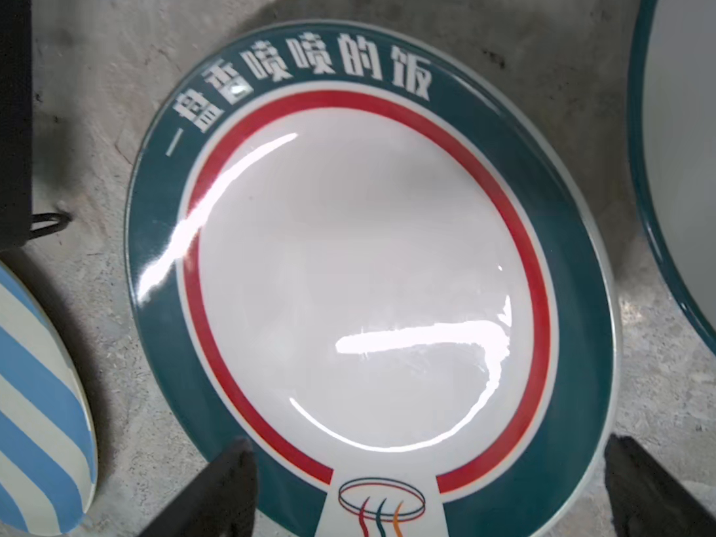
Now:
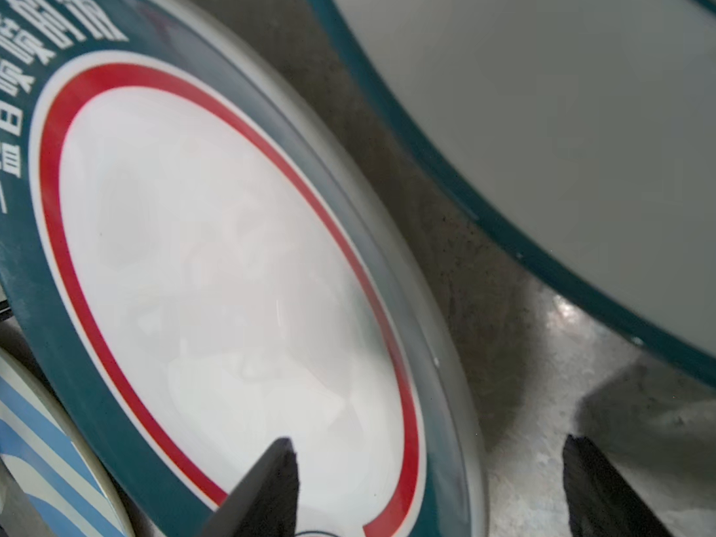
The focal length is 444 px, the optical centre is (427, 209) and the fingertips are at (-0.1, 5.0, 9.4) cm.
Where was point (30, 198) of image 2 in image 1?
[199, 151]
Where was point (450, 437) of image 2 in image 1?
[580, 413]
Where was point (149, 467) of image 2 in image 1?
[194, 387]
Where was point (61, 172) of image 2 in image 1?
[247, 142]
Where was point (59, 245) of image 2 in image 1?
[199, 195]
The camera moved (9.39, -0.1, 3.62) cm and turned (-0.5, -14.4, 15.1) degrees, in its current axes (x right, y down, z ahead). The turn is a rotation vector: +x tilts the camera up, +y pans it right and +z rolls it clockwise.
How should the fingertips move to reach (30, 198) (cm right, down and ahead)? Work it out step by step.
Same point in image 1: (199, 151)
Lens distortion: small
Without the rotation = (199, 151) rotated by (0.5, 14.4, -15.1) degrees = (318, 195)
Parallax in x = 318 − 30 = 288 px
Pixels from centre = 318 − 427 = -109 px
Depth = (focal length × move right − pixels from centre × move ahead) / parallax = (444 × 9.39 − (-109) × 3.62) / 288 = (4169.16 − (-394.58)) / 288 = 4563.74 / 288 = 15.8 cm
Right of the camera ≈ -14.3 cm
Down from the camera ≈ -0.4 cm
From the fingertips = (right, down, depth) − fingertips = (-14.3, -0.4, 15.8) − (-0.1, 5.0, 9.4) = (-14.2, -5.4, 6.4) cm
Between the fingers? no
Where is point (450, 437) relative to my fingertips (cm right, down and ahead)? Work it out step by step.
Same point in image 1: (580, 413)
Lens distortion: small
Without the rotation = (580, 413) rotated by (0.5, 14.4, -15.1) degrees = (776, 369)
Parallax in x = 776 − 450 = 326 px
Pixels from centre = 776 − 427 = 349 px
Depth = (focal length × move right − pixels from centre × move ahead) / parallax = (444 × 9.39 − 349 × 3.62) / 326 = (4169.16 − 1263.38) / 326 = 2905.78 / 326 = 8.9 cm
Right of the camera ≈ 0.4 cm
Down from the camera ≈ 4.3 cm
From the fingertips = (right, down, depth) − fingertips = (0.4, 4.3, 8.9) − (-0.1, 5.0, 9.4) = (0.5, -0.7, -0.5) cm
Between the fingers? yes
